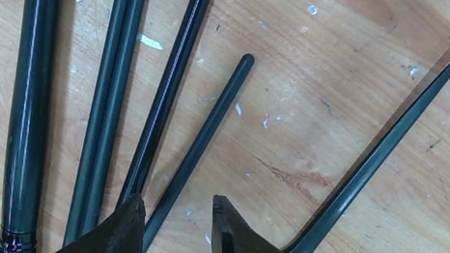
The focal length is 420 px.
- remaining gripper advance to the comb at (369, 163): 0.012 metres
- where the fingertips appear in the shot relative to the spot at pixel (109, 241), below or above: above
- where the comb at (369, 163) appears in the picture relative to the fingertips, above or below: above
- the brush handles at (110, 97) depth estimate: 0.145 metres
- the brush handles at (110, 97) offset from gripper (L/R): 0.024 metres to the left
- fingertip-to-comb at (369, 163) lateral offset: 0.068 metres to the right
